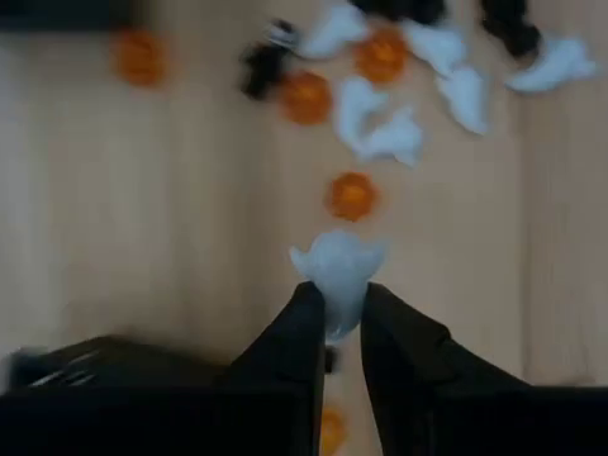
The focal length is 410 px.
In camera coordinates, the white ghost trinket @ (340, 267) has a depth of 0.101 m.
Point (120, 188) sits 0.197 m from the camera.
The scene depth at point (574, 284) is 0.193 m.
The straight-line distance between the white ghost trinket @ (340, 267) and point (120, 188) is 0.139 m.
Point (126, 24) lies at a distance from point (604, 196) of about 0.229 m.
